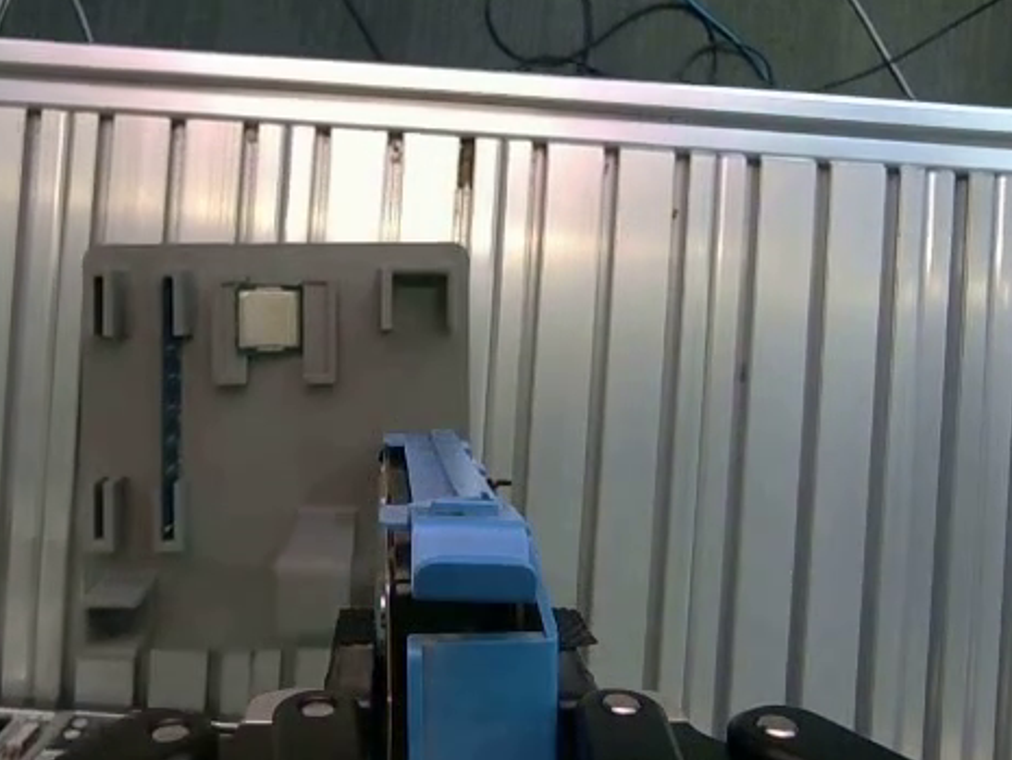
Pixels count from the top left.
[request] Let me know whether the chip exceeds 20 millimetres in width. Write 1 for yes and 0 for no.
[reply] 1
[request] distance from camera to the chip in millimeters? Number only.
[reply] 456
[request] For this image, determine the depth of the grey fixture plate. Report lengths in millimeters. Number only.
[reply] 463
